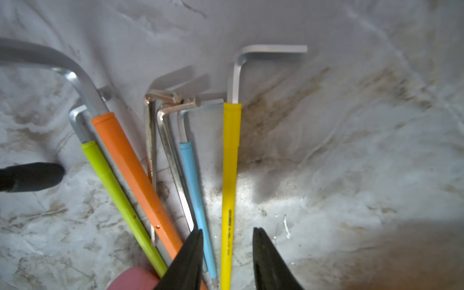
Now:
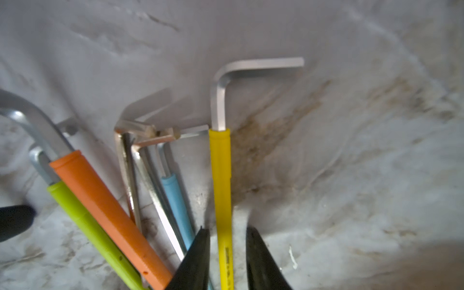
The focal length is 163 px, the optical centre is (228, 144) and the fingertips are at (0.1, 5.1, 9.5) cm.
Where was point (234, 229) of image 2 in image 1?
[237, 196]
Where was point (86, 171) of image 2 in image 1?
[118, 130]
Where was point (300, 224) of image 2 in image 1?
[295, 195]
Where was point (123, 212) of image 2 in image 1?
[143, 171]
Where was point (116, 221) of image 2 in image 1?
[138, 177]
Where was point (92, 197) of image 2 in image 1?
[120, 153]
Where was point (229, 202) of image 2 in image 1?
[235, 170]
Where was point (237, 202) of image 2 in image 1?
[242, 171]
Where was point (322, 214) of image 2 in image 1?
[315, 187]
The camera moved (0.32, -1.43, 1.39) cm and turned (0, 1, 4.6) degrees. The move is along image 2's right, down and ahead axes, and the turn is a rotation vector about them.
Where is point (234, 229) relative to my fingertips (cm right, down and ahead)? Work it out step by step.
In image 1: (237, 196)
Lens distortion: small
Corrected for the turn = (237, 196) rotated by (0, -1, -4.6) degrees = (238, 195)
Disparity in y = 195 - 229 = -34 px
Pixels from centre = 195 - 144 = 51 px
Depth = (focal length × move down - pixels from centre × move ahead) / disparity = (163 × (-1.43) - 51 × 1.39) / (-34) = (-233.09 - 70.89) / (-34) = -303.98 / (-34) = 8.9 cm
Right of the camera ≈ 0.3 cm
Down from the camera ≈ 4.4 cm
Offset = (right, down, depth) - fingertips = (0.3, 4.4, 8.9) - (0.1, 5.1, 9.5) = (0.2, -0.7, -0.6) cm
Between the fingers? yes
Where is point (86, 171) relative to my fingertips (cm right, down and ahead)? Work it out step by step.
In image 1: (118, 130)
Lens distortion: small, but non-square pixels can throw off triangulation
Depth by eye ≈ 7.7 cm
Right of the camera = (x - centre x) × depth / focal length = (86 - 228) × 7.7 / 163 = -6.7 cm
Down from the camera = (y - centre y) × depth / focal length = (171 - 144) × 7.7 / 163 = 1.3 cm
Offset = (right, down, depth) - fingertips = (-6.7, 1.3, 7.7) - (0.1, 5.1, 9.5) = (-6.8, -3.8, -1.8) cm
Between the fingers? no
